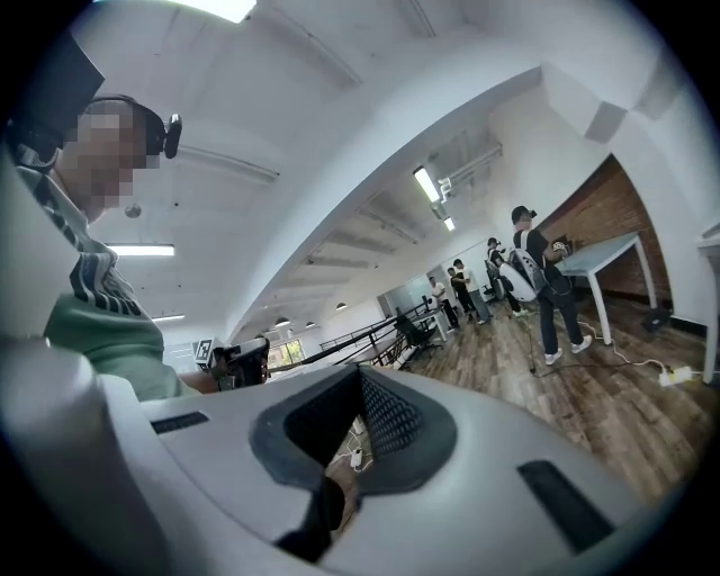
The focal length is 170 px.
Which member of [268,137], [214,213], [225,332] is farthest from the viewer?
[225,332]

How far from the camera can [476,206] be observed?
4.484 metres

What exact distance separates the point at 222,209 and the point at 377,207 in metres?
3.122

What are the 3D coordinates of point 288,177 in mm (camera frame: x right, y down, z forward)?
(-924, -1391, 1863)

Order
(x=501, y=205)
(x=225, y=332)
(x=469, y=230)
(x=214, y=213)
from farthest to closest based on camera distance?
(x=469, y=230), (x=225, y=332), (x=501, y=205), (x=214, y=213)

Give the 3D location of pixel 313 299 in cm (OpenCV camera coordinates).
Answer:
(-192.5, 55.0, 671.3)

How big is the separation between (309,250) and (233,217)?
6.592 ft

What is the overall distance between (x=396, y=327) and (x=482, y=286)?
366.2 centimetres

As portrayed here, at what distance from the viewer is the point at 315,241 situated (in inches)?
68.42

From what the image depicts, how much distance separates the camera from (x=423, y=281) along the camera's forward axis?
19.185 ft

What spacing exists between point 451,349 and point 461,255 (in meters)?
3.739

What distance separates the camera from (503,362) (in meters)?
1.648

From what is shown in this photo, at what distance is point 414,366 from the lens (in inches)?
121.13

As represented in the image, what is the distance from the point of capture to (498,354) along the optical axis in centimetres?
187.3

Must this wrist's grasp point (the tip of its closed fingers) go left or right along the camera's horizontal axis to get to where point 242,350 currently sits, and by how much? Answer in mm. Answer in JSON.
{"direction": "left", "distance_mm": 236}

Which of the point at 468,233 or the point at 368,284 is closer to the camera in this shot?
the point at 468,233

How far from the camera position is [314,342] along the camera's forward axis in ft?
21.543

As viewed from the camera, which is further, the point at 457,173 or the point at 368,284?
the point at 368,284

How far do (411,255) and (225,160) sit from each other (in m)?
6.063

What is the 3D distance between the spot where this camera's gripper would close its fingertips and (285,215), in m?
2.203

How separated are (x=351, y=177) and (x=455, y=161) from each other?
271.0 centimetres

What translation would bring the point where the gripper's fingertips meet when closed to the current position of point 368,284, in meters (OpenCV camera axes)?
(0.298, -0.138, 6.650)

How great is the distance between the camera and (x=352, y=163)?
1257 millimetres

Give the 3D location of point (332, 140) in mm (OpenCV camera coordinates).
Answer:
(-287, -1468, 1391)

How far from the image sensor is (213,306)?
4538 mm

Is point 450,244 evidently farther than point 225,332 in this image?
Yes

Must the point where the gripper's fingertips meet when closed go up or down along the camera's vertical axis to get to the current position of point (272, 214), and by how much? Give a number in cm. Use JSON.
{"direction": "up", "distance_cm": 104.3}
